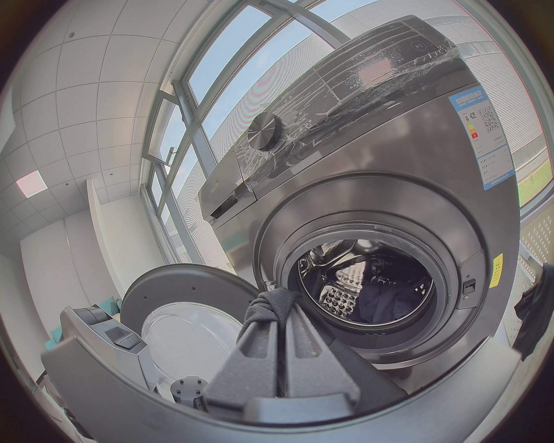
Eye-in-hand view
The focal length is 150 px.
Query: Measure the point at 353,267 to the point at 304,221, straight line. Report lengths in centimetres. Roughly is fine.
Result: 42 centimetres
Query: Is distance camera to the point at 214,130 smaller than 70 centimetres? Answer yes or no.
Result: No
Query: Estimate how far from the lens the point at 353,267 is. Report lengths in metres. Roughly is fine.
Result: 0.53 metres
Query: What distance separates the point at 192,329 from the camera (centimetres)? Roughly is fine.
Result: 25 centimetres
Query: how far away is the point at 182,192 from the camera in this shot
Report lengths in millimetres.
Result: 2064 millimetres
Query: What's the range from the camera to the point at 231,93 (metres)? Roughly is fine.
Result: 1.10 metres
